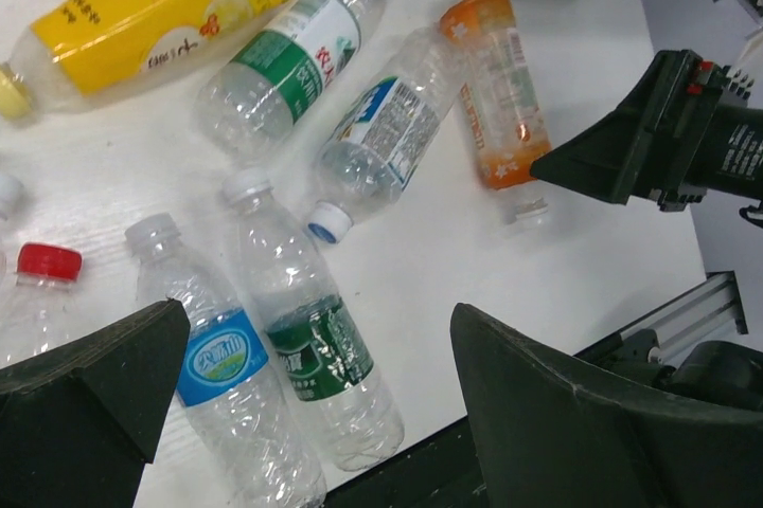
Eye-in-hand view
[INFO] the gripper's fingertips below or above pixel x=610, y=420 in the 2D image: above
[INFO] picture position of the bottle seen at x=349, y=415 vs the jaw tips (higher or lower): lower
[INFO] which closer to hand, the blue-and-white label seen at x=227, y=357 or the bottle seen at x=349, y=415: blue-and-white label
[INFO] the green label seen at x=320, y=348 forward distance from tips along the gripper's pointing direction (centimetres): 6.8
